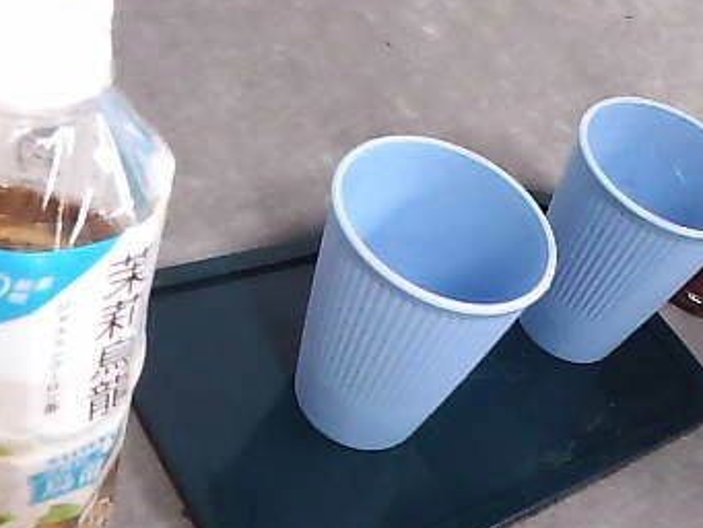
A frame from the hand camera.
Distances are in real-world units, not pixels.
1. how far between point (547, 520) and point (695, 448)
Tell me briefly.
Estimated: 100 millimeters.
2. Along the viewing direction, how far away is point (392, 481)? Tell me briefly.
Looks like 376 millimeters.
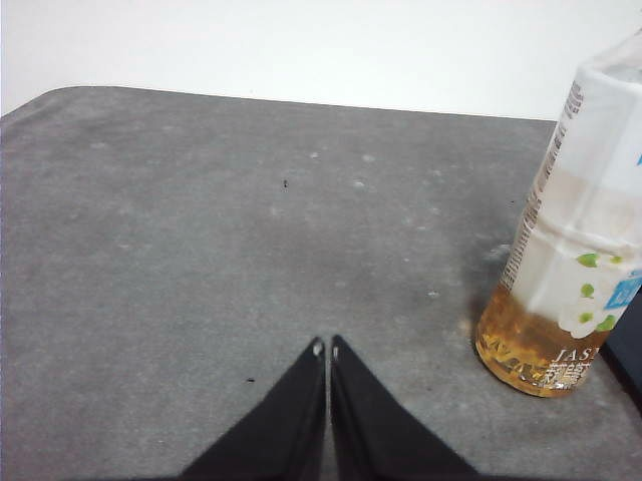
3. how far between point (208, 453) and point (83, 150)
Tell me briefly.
Estimated: 498 millimeters.
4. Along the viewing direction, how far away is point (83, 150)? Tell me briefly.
Looks like 488 millimeters.
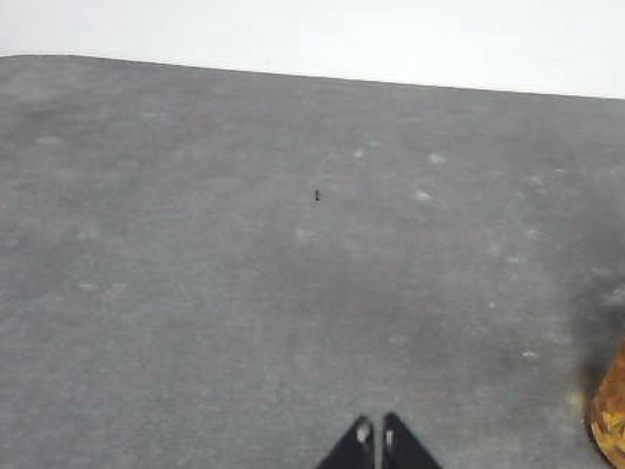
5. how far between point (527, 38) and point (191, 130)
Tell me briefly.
Estimated: 348 millimeters.
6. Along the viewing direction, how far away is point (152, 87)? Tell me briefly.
Looks like 652 millimeters.
